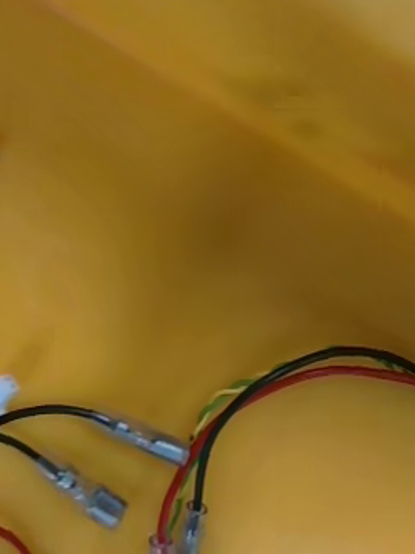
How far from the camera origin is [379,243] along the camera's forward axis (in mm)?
143

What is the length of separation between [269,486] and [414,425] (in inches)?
1.39

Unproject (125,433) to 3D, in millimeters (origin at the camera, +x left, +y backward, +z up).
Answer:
(17, -138, -33)

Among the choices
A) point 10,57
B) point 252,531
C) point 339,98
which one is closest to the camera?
point 339,98

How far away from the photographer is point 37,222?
0.13 meters

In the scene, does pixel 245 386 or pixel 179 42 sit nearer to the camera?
pixel 179 42

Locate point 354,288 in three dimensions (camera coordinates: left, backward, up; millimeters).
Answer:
(-31, -144, -3)

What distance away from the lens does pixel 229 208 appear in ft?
0.45

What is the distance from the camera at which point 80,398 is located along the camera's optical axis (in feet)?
0.46

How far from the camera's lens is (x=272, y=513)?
0.15m

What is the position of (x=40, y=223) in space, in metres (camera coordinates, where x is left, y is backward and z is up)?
(0.034, -0.131, 0.011)

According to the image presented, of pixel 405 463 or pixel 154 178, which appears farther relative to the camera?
pixel 405 463

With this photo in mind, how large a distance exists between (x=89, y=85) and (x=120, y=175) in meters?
0.02

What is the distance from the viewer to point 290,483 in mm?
150

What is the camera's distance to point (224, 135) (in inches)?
5.29

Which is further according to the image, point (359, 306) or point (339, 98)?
point (359, 306)

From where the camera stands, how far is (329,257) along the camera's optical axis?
0.466 ft

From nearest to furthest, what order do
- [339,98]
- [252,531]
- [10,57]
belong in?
[339,98] → [10,57] → [252,531]

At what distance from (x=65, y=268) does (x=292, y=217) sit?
4.8 centimetres

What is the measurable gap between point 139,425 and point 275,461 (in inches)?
1.29

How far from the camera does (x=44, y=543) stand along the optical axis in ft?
0.47

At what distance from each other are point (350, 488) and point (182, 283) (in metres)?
0.06
